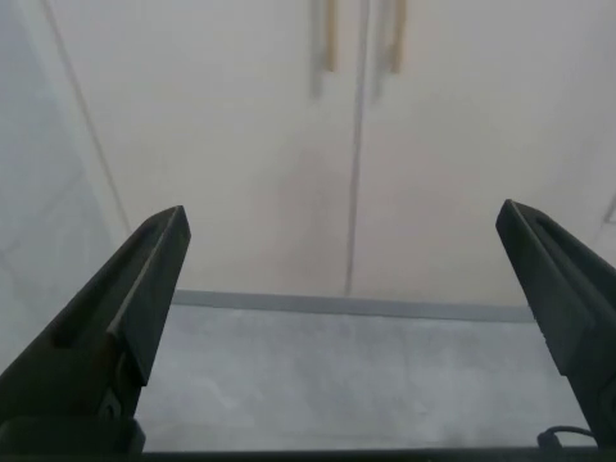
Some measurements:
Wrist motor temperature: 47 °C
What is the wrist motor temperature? 47 °C
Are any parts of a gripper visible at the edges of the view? Yes, on both sides
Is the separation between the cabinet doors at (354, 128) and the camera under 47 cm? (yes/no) no
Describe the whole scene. Two off-white cabinet doors with light tan vertical handles fill most of the view, with a thin seam between them. Below them are a grey strip and a plain grey surface, and dark gripper fingers come in from the left and right. Nothing is held between the fingers.
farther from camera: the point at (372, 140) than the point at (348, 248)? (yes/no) no
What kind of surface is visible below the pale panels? A plain grey surface
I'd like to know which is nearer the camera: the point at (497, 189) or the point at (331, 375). point at (497, 189)
